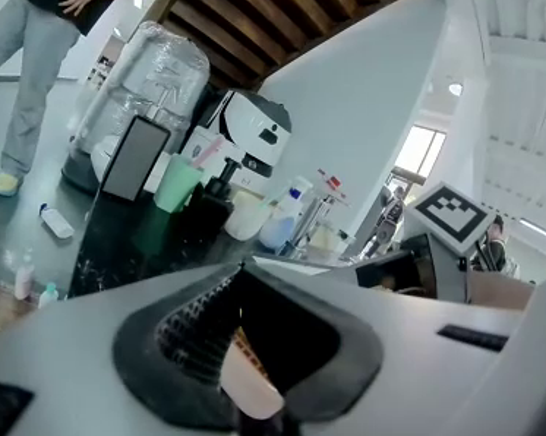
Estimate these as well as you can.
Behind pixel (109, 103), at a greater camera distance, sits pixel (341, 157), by 1.6 ft.
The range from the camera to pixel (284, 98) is 5.8 ft.
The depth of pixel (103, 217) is 0.8 ft.
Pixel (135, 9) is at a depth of 8.3 ft.
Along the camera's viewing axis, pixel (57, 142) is 3.7 ft out.
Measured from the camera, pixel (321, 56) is 5.2 ft away.
